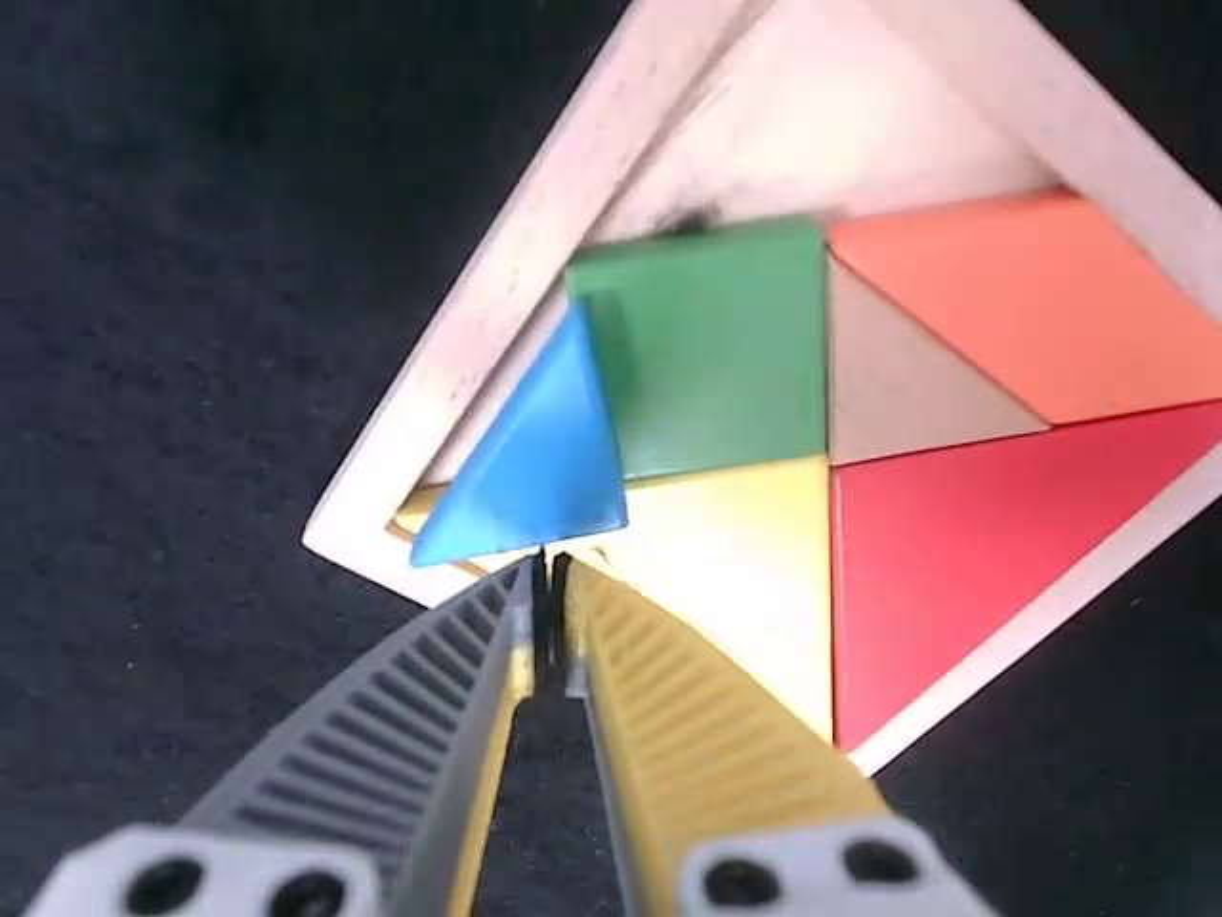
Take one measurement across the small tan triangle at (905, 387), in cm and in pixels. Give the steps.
Physical size ≈ 2.3 cm
Opposite edges: (846, 463), (940, 343)
Apparent size = √((940 − 846)² + (463 − 343)²) = 152 px
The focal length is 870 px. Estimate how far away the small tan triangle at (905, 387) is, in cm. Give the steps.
Distance = focal length × physical size / apparent size = 870 × 2.3 / 152 = 13.2 cm
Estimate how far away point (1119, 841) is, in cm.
20.6
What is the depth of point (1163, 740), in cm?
18.7
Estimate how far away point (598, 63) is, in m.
0.11
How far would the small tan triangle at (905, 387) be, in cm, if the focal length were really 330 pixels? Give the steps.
Distance = focal length × physical size / apparent size = 330 × 2.3 / 152 = 5.0 cm
